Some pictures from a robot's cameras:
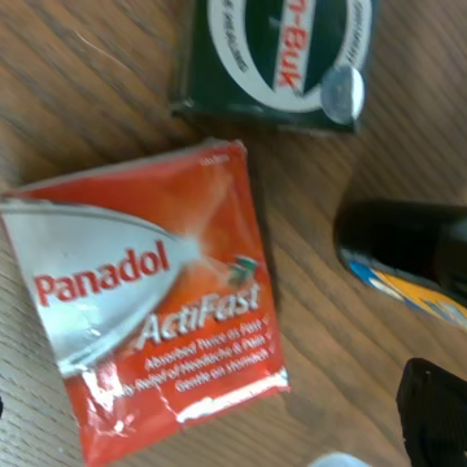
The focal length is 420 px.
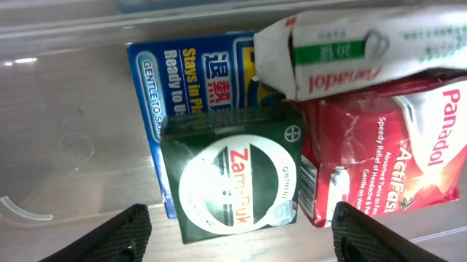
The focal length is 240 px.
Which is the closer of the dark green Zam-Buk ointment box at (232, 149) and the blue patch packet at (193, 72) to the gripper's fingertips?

dark green Zam-Buk ointment box

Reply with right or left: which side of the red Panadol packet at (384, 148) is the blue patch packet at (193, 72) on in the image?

left

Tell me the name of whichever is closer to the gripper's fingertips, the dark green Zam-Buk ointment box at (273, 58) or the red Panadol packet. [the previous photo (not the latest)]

red Panadol packet

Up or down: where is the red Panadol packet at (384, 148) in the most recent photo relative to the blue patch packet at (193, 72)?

down

